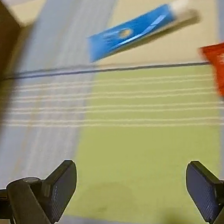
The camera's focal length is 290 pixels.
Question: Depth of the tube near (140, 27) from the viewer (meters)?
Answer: around 0.356 m

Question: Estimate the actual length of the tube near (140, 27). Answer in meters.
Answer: around 0.145 m

